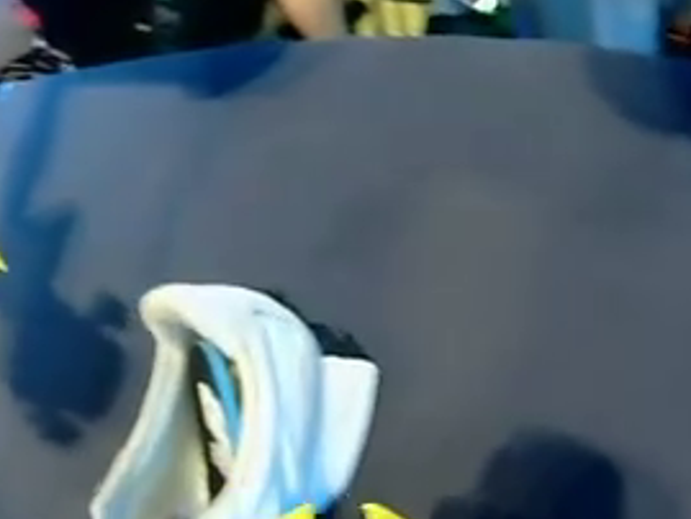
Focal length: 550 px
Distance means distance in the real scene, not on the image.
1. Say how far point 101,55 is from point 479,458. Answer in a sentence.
A straight line from point 101,55 to point 479,458 would be 131.2 centimetres long.
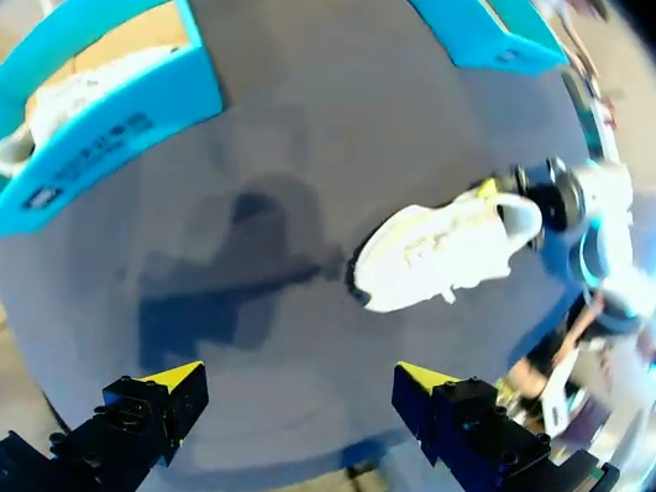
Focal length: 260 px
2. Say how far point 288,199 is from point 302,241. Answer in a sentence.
A straight line from point 288,199 to point 302,241 would be 5.4 centimetres long.
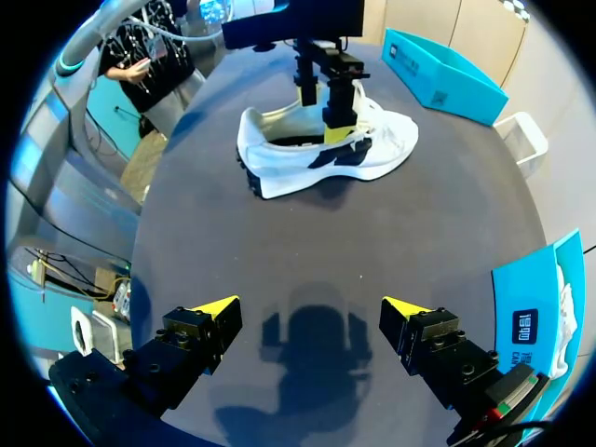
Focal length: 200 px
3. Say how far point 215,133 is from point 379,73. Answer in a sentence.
A straight line from point 215,133 to point 379,73 would be 50.2 centimetres long.
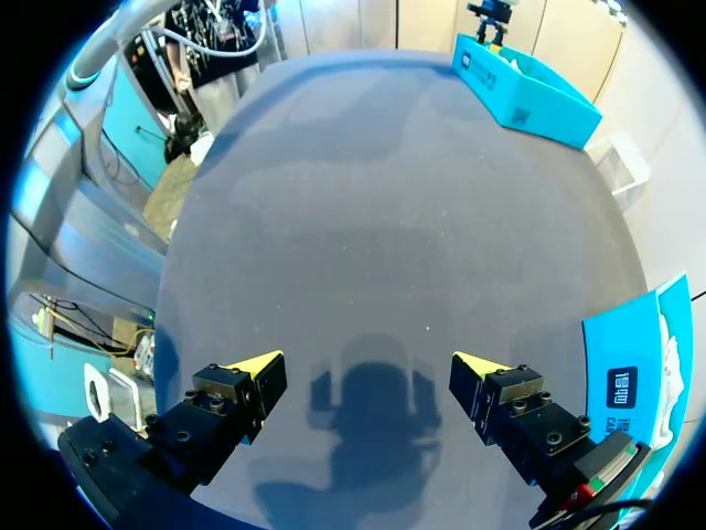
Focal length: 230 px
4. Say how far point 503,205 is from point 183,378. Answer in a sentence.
A straight line from point 503,205 to point 183,378 would be 51.7 centimetres long.
